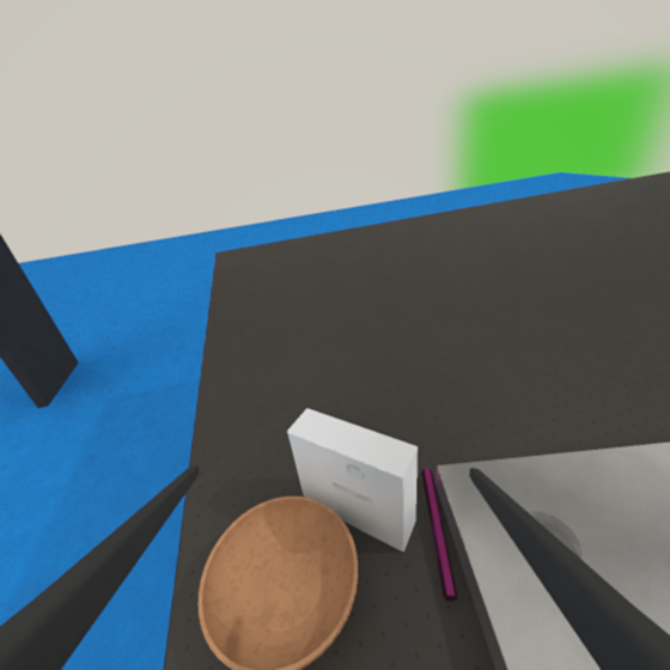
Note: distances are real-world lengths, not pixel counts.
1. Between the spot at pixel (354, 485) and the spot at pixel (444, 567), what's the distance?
6.7cm
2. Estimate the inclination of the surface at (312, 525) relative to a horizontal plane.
38 degrees
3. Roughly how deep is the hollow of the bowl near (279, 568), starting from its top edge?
2.0cm
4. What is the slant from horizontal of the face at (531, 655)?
0 degrees
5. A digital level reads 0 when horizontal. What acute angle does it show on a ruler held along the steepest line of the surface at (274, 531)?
32 degrees
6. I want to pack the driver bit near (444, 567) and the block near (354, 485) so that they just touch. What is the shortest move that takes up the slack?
0.9cm
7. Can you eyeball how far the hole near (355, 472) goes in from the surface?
0.5cm
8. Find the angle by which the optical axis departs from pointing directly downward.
59 degrees
